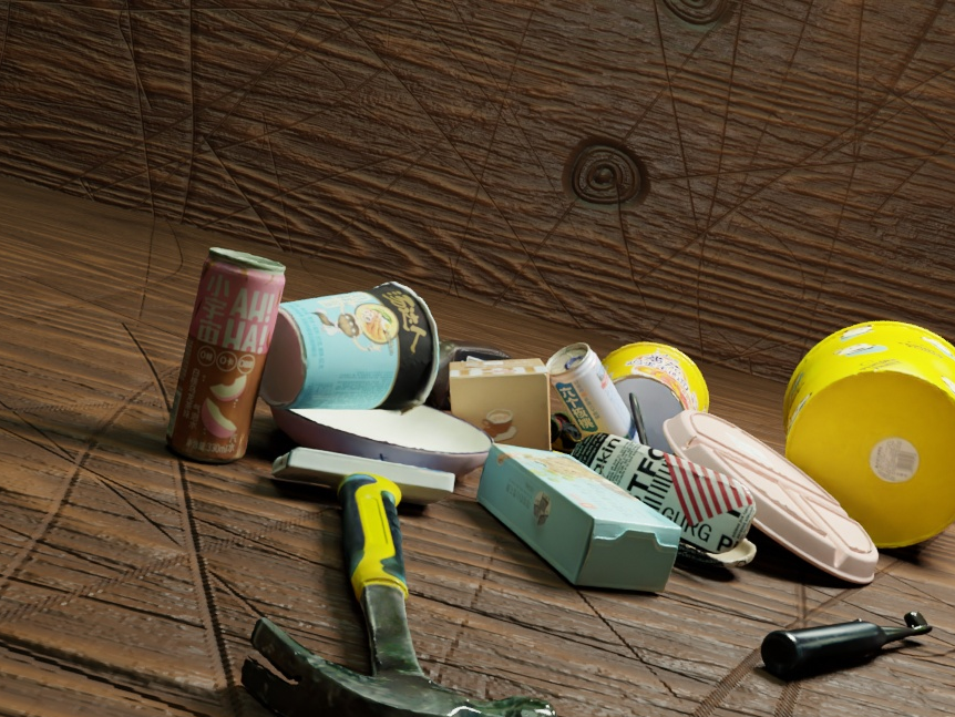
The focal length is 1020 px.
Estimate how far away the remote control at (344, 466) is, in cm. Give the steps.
Opposite edges: (274, 460), (452, 491)
Real size across the view ~ 13.0 cm
Size in the image = sqrt((452 - 274)**2 + (491 - 460)**2) = 181 px
Depth = focal length * real size / size in the image = 1020 * 13.0 / 181 = 73.3 cm
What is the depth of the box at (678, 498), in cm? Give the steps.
Opposite edges: (570, 454), (755, 547)
Real size across the view ~ 16.7 cm
Size in the image = sqrt((755 - 570)**2 + (547 - 454)**2) = 207 px
Depth = focal length * real size / size in the image = 1020 * 16.7 / 207 = 82.3 cm
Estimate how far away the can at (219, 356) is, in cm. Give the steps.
Opposite edges: (248, 253), (200, 461)
Real size across the view ~ 15.4 cm
Size in the image = sqrt((248 - 200)**2 + (461 - 253)**2) = 213 px
Depth = focal length * real size / size in the image = 1020 * 15.4 / 213 = 73.7 cm
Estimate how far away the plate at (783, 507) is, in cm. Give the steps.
Opposite edges: (674, 415), (874, 578)
Real size across the view ~ 23.4 cm
Size in the image = sqrt((874 - 674)**2 + (578 - 415)**2) = 258 px
Depth = focal length * real size / size in the image = 1020 * 23.4 / 258 = 92.5 cm
